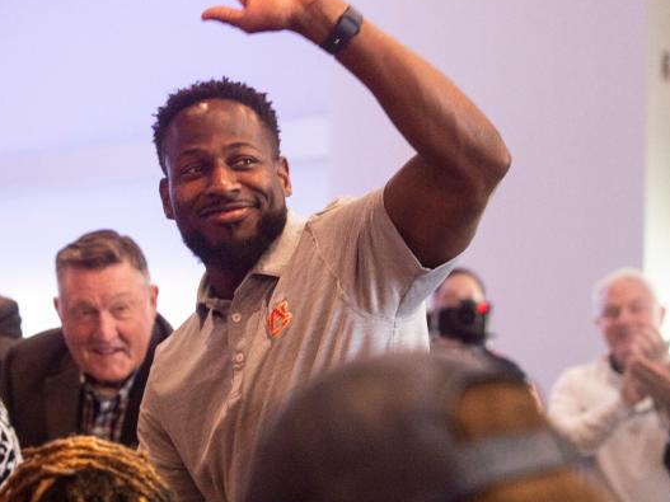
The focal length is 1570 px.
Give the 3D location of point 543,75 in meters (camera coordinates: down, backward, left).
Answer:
(-0.76, -6.79, -0.90)

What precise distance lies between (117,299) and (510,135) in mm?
3597

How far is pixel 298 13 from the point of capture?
6.67ft

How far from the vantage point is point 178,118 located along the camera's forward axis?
235cm

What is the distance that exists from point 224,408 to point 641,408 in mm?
2822

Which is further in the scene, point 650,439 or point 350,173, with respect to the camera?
point 350,173

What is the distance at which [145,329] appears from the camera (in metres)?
3.57

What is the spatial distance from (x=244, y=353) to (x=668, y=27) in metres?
4.81

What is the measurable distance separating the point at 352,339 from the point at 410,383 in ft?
4.34

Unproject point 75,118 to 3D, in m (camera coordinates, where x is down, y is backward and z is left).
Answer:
(-0.77, -9.26, 1.52)

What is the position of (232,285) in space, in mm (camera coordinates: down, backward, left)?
(50, -2309, 151)

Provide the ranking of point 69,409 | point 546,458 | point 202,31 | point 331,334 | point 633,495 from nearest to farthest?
point 546,458, point 331,334, point 69,409, point 633,495, point 202,31

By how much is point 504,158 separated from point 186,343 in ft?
2.14

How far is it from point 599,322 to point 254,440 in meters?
2.95

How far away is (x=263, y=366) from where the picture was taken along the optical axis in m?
2.19

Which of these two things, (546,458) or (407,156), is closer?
(546,458)

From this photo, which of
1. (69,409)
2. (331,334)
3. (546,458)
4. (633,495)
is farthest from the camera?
(633,495)

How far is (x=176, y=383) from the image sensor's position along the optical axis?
2.33 m

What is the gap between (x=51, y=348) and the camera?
375 cm

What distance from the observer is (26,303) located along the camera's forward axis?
9.44 metres

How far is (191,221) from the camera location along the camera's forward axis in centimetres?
230

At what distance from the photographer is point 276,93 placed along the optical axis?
834cm

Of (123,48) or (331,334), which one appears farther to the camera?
(123,48)
